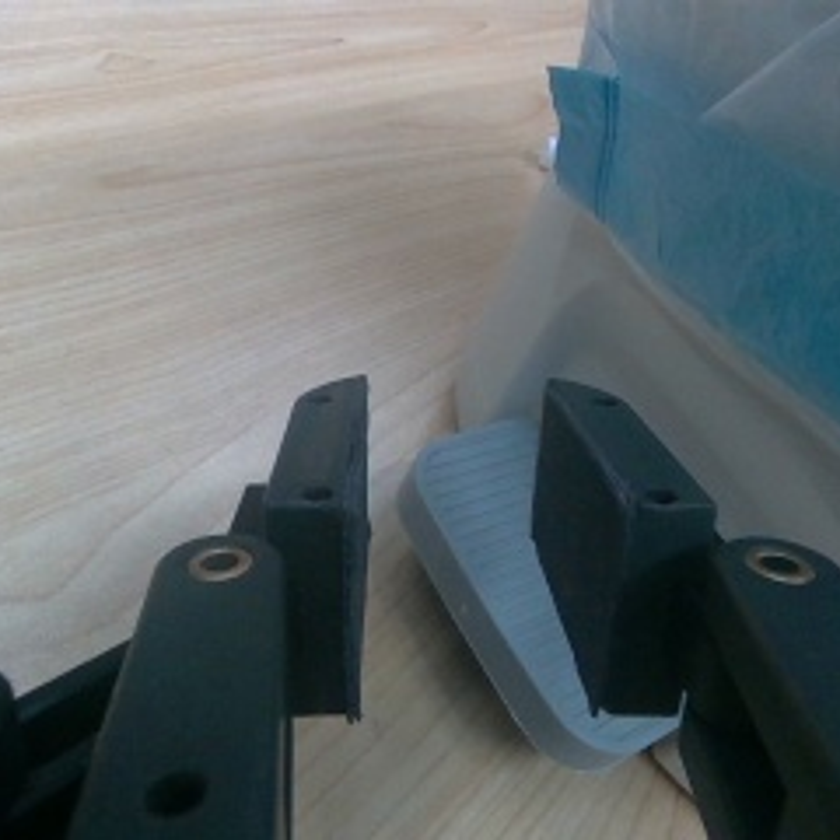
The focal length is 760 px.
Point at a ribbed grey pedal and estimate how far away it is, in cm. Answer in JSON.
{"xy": [470, 481], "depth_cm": 14.9}
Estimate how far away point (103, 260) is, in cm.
19.9
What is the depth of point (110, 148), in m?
0.23
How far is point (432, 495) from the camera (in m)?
0.14
